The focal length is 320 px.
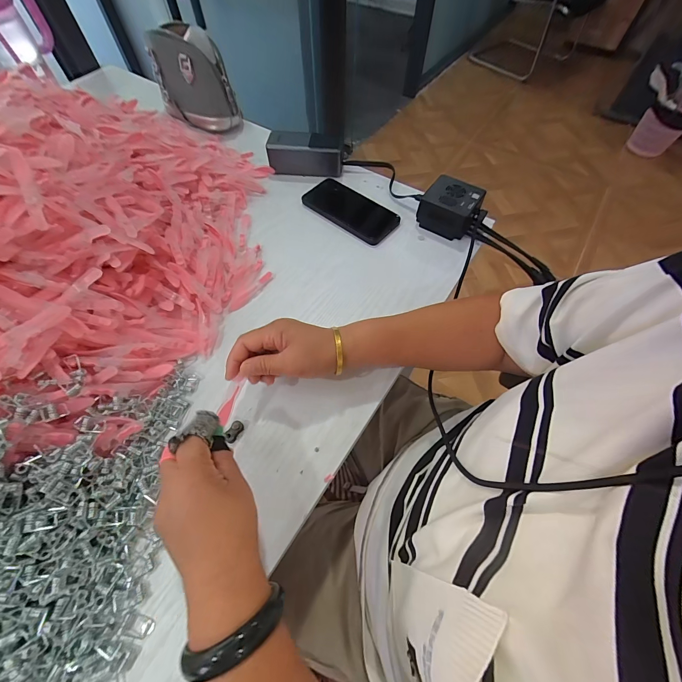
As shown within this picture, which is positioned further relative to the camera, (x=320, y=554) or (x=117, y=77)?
(x=117, y=77)

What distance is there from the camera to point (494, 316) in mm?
348

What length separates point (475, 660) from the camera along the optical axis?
16.2 centimetres

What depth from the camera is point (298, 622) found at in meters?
0.374

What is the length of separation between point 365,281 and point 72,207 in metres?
0.354

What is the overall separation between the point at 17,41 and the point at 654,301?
1.018 metres

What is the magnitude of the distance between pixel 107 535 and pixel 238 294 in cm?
29.1

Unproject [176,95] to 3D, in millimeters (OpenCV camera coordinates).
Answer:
(-312, -464, 600)

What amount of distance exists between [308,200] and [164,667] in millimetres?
566

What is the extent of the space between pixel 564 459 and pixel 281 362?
0.238 meters

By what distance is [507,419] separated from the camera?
0.863 ft

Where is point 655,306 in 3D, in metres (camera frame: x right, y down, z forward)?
(0.213, -0.024, 0.215)

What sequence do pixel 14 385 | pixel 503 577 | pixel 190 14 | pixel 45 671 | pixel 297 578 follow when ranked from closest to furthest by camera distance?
pixel 503 577
pixel 45 671
pixel 14 385
pixel 297 578
pixel 190 14

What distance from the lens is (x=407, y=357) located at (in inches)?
13.65

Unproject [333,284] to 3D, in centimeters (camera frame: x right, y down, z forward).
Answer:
(-1.0, -8.0, 45.3)

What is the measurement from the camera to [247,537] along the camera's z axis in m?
0.230

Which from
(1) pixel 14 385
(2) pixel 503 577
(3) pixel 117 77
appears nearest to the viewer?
(2) pixel 503 577

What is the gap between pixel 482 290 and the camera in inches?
57.16

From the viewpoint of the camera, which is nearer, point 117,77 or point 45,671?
point 45,671

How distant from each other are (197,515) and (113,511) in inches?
5.56

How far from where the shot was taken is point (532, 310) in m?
0.308

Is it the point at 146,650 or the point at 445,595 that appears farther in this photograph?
the point at 146,650

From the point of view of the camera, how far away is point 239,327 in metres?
0.412
